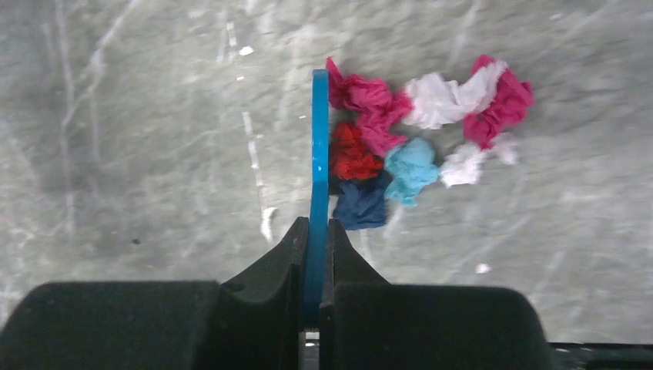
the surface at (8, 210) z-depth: 31.5 centimetres
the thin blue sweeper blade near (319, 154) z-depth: 15.3 centimetres
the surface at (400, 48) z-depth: 22.2 centimetres
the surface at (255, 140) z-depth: 25.7 centimetres
